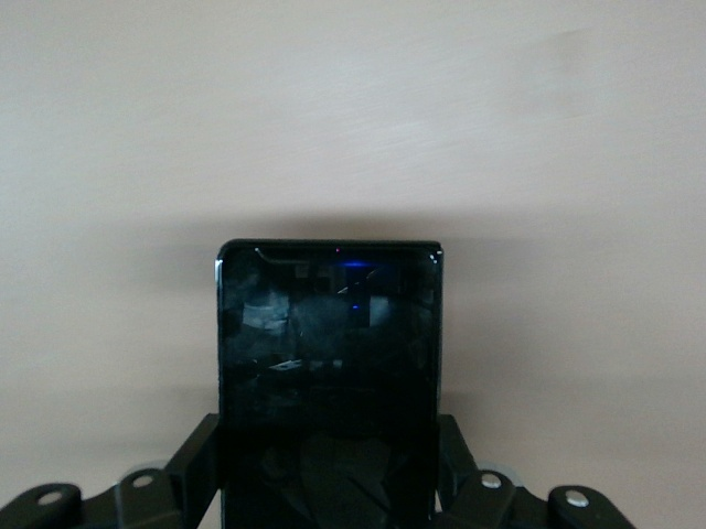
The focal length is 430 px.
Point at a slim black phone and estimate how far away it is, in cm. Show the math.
Position in the image: (329, 324)
Edges: (220, 384), (438, 384)
Apparent size = 438 - 220 = 218 px
Actual size ≈ 6.8 cm
Depth = focal length × actual size / apparent size = 430 × 6.8 / 218 = 13.4 cm
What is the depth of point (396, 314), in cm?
13.1
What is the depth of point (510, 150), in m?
0.158
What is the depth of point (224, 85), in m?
0.158
